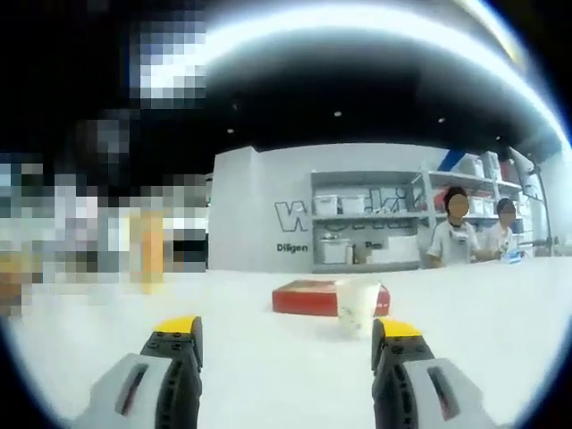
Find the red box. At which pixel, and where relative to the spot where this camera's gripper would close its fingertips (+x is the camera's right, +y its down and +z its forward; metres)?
[308,298], offset (0.030, 0.081, 0.236)

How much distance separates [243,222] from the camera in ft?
9.488

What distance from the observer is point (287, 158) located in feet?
9.777

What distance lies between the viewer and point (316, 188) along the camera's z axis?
2.784 metres

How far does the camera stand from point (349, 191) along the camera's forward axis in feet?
9.036

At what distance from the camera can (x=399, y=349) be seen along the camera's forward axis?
63 mm

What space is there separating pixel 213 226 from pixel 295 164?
1716 mm

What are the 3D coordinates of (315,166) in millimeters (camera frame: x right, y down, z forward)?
(437, -1025, 2869)

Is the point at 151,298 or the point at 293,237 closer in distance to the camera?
the point at 151,298

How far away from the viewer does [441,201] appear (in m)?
2.171

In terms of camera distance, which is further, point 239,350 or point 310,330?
point 310,330

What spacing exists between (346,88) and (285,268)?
2.716m

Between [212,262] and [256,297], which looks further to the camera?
[212,262]

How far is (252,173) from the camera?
2.967 m

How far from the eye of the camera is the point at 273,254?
2.856 meters

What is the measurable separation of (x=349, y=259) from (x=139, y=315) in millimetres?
2148

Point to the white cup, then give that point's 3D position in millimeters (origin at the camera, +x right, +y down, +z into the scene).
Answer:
(357, 304), at (94, 100, 230)

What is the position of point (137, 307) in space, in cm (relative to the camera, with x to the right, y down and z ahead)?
(-32.5, 16.4, 28.3)

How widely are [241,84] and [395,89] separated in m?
1.990
